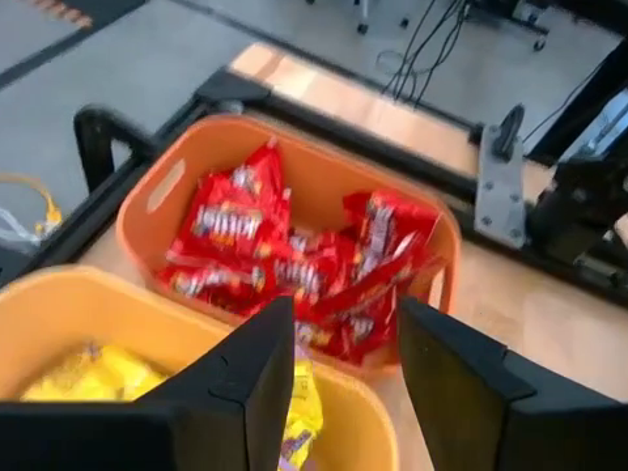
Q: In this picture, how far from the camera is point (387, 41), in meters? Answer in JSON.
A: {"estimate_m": 2.419}
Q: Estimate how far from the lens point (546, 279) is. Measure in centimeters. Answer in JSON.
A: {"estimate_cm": 39.9}
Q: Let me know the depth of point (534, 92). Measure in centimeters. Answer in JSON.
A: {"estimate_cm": 245.6}
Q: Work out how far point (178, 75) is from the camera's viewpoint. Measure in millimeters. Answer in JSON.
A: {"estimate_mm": 1799}
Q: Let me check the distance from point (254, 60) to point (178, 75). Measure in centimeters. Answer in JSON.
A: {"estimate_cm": 145.4}
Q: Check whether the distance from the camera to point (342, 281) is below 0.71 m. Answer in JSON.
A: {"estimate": true}
